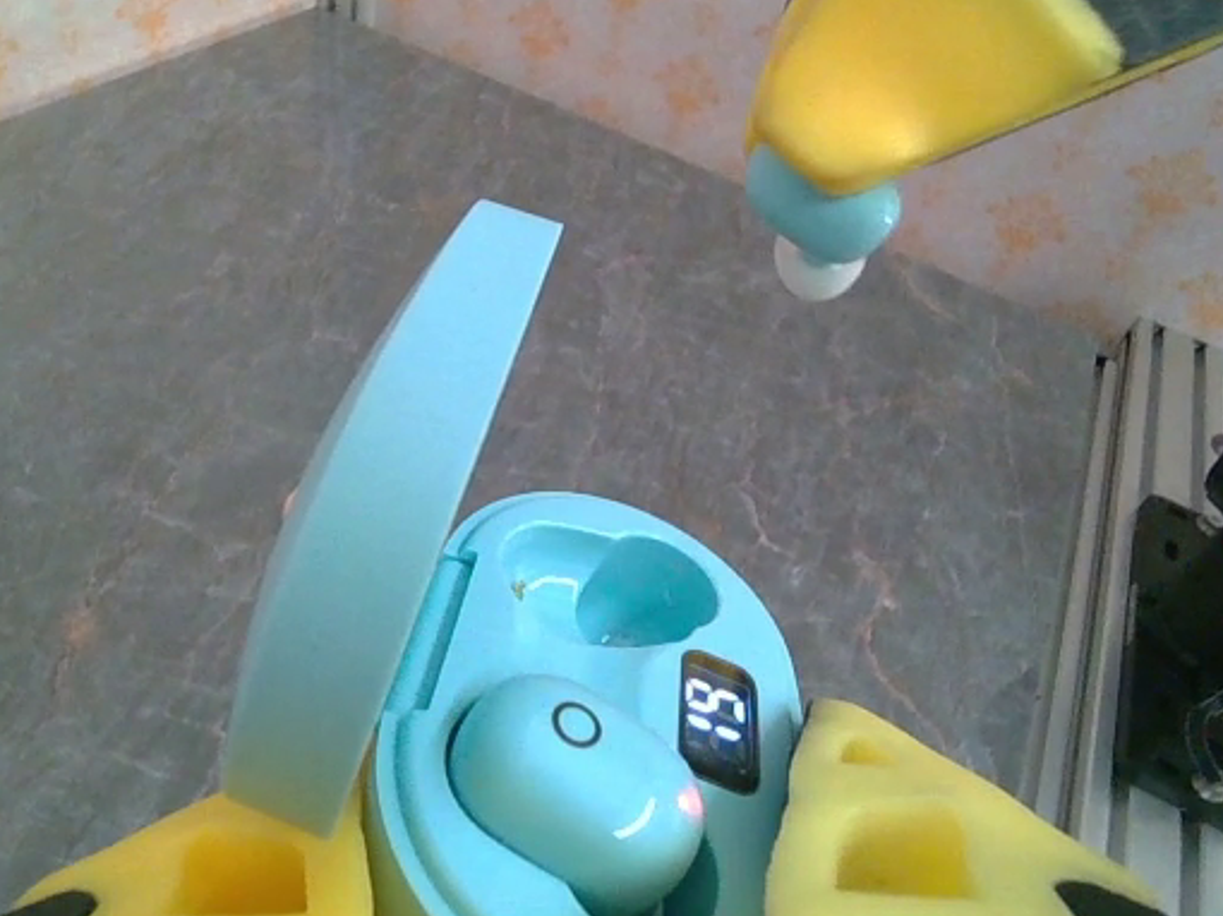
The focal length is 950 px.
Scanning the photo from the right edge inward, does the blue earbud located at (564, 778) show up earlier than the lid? Yes.
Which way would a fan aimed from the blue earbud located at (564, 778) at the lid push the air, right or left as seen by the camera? Left.
